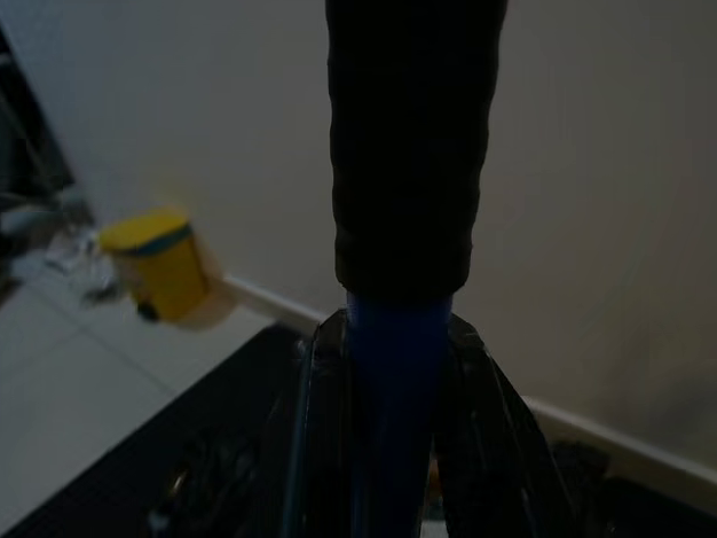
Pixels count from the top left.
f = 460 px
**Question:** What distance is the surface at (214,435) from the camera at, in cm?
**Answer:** 83.1

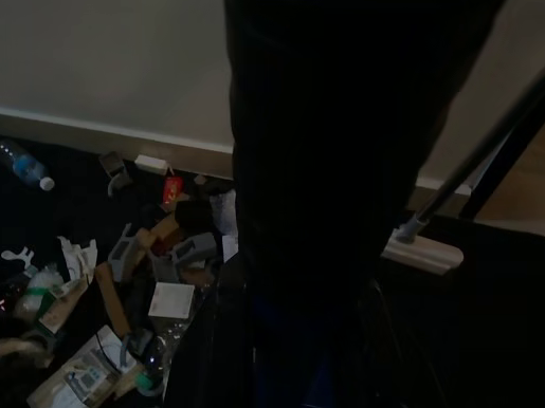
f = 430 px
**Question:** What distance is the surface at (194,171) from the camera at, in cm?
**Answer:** 87.0

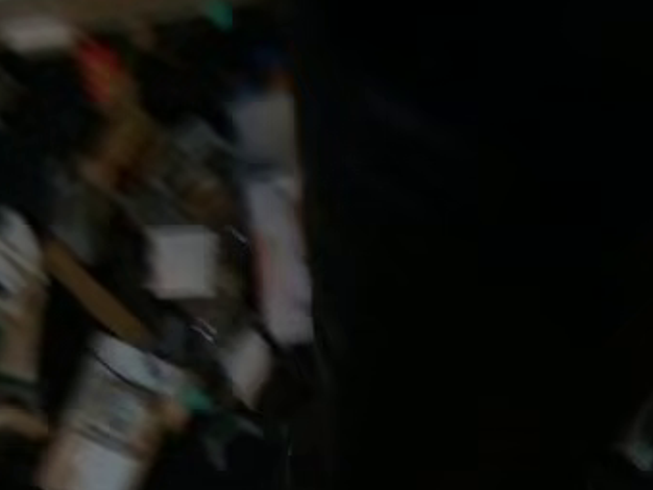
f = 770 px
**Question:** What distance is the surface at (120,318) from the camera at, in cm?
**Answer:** 74.6

